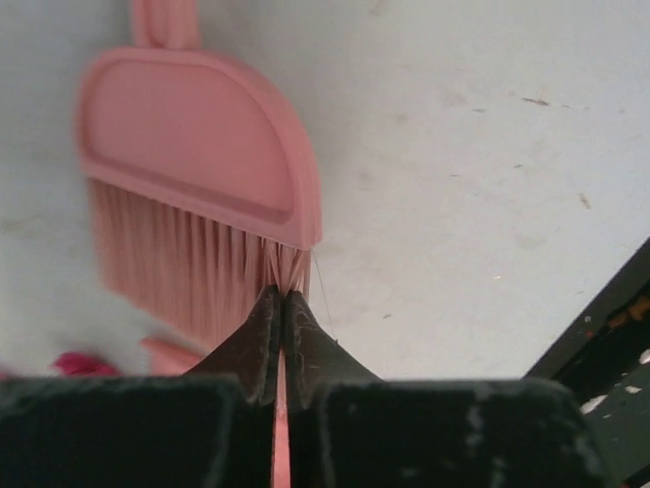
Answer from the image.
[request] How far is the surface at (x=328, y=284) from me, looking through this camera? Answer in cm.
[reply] The surface at (x=328, y=284) sits about 19.6 cm away.
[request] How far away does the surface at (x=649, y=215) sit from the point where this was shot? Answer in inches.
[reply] It's about 6.1 in away.
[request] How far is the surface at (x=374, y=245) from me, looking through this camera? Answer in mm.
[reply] Close to 182 mm.
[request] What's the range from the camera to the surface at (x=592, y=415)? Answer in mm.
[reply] The depth is 200 mm.
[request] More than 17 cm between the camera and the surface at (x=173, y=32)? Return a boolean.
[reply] false
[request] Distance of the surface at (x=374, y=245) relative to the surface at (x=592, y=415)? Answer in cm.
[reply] ~12.4 cm
